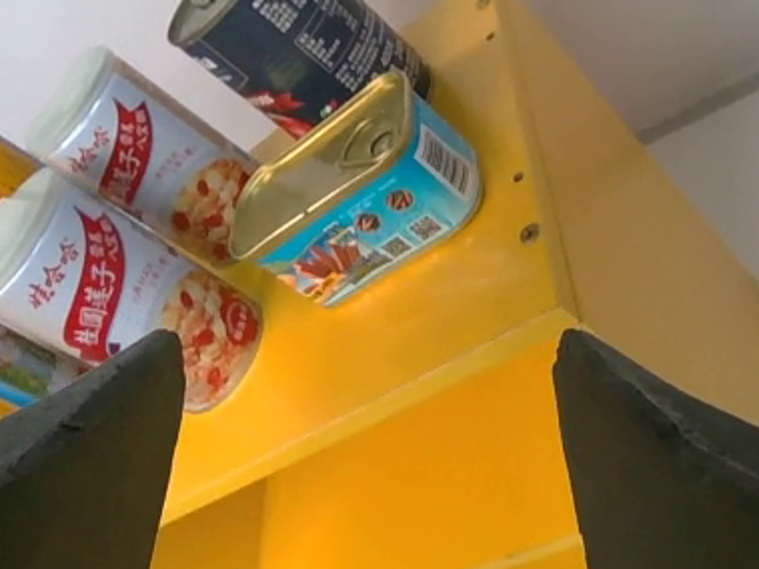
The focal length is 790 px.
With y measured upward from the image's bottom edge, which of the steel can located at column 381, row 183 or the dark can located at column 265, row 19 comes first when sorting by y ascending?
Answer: the steel can
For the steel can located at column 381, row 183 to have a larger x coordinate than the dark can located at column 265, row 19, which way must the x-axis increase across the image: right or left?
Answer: right
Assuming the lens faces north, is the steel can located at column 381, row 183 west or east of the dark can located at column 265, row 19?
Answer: east
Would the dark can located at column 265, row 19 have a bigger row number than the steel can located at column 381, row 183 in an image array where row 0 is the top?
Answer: no
